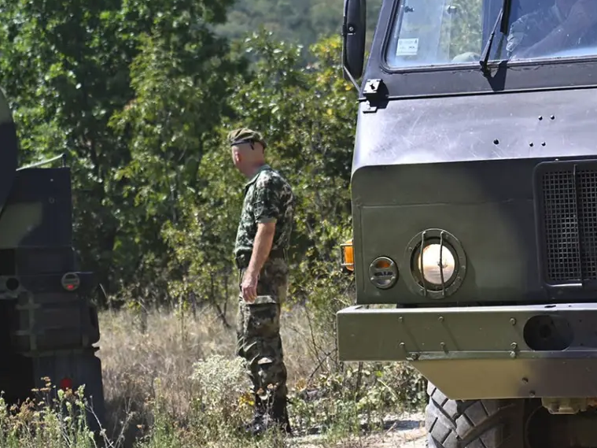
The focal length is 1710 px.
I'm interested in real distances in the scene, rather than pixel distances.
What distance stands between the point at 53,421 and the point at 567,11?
431 centimetres

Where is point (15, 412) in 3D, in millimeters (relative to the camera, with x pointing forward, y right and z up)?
(11173, -1813, -1206)

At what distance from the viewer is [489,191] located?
5.76m

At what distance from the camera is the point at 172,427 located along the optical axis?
398 inches

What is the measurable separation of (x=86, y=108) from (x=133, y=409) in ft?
60.2

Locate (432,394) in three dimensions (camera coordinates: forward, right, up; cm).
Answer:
(633, 49, -63)

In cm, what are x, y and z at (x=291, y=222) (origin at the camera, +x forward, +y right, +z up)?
(1045, -4, 1)

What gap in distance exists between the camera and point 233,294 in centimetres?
1619

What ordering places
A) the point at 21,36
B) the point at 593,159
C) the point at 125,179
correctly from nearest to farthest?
the point at 593,159 → the point at 125,179 → the point at 21,36

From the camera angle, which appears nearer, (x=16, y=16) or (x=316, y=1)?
(x=16, y=16)

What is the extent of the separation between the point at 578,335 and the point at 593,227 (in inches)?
14.6

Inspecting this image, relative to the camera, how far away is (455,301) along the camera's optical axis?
5.84 meters

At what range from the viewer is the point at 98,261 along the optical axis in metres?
24.5

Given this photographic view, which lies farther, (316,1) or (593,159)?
(316,1)

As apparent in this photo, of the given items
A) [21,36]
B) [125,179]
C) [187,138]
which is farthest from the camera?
[21,36]

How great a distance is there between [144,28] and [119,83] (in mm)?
1070

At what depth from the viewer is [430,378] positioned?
5.86 meters

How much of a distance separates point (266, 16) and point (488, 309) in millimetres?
57585

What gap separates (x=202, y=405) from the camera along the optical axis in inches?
417

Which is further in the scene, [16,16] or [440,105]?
[16,16]

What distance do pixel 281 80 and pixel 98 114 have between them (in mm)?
9172

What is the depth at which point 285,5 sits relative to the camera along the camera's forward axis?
63954 millimetres

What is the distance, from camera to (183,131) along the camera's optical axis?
68.8 feet
